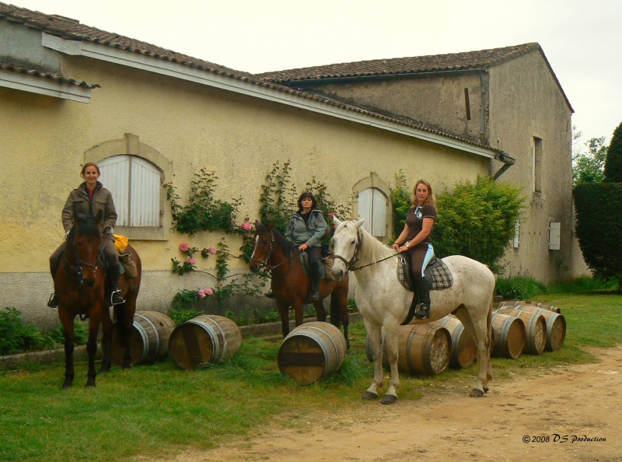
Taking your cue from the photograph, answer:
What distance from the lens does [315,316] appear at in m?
13.5

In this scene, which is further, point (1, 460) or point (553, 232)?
point (553, 232)

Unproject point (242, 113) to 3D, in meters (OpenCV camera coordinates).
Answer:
(-1.28, -2.20, 12.69)

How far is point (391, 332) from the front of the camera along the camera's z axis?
25.2 ft

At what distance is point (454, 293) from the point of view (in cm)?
809

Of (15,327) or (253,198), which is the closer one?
(15,327)

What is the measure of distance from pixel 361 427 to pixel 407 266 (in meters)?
2.11

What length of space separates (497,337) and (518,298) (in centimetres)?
1040

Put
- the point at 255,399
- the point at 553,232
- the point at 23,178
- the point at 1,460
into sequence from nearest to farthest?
the point at 1,460, the point at 255,399, the point at 23,178, the point at 553,232

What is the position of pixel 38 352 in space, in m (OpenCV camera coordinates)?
(-3.40, 1.52, 8.44)

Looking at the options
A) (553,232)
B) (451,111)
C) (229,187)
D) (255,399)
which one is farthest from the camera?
(553,232)

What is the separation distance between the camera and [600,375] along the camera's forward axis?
9.28 m

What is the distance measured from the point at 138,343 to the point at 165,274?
2.47 metres

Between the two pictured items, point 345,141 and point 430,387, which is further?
point 345,141

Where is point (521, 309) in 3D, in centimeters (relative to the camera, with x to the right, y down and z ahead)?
(341, 127, 1095)

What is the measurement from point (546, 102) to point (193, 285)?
740 inches

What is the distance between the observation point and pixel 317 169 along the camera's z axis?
14.5 metres

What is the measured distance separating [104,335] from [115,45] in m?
4.22

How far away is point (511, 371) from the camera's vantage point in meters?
9.38

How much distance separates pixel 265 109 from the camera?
13211mm

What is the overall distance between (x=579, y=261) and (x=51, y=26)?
79.9 feet

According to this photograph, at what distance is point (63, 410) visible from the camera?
20.8ft

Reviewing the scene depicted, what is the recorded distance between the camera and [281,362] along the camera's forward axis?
315 inches
